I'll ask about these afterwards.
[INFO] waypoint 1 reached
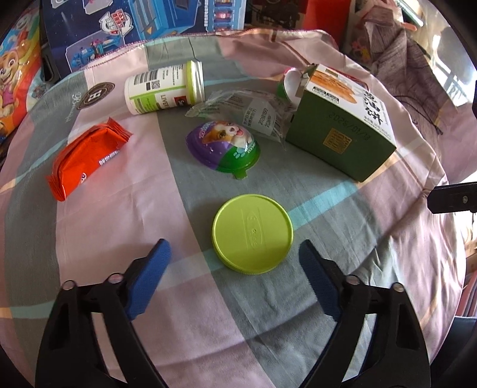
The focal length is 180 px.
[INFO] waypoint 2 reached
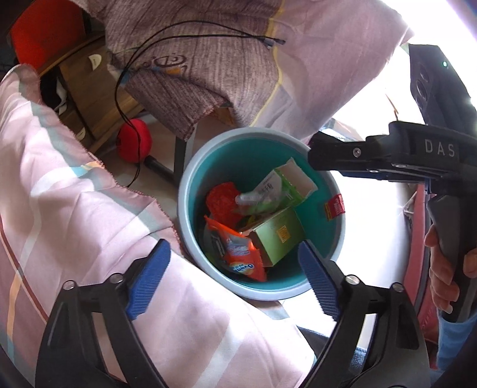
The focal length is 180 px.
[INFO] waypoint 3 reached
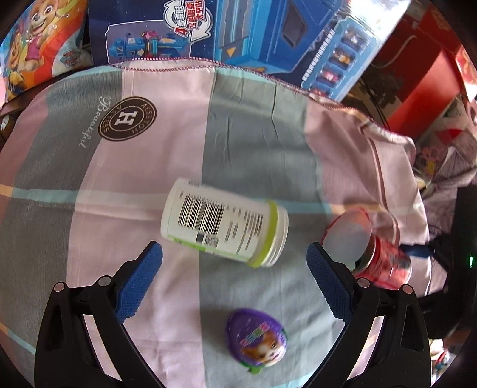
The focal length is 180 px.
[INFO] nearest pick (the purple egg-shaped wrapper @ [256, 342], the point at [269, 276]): purple egg-shaped wrapper @ [256, 342]
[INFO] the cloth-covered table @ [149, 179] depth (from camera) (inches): 6.8
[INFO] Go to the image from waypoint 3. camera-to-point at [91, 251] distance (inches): 5.0
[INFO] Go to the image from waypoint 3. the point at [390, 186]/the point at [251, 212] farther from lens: point at [390, 186]
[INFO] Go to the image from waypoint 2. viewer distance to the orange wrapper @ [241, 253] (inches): 9.5
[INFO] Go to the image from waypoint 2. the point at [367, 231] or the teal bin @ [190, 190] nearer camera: teal bin @ [190, 190]
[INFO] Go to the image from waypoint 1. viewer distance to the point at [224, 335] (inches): 3.6
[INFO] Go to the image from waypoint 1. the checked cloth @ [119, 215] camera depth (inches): 5.0
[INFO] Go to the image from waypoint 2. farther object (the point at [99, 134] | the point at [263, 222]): point at [99, 134]
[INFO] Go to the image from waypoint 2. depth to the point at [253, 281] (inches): 9.6
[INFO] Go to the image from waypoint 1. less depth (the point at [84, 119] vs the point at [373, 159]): point at [373, 159]
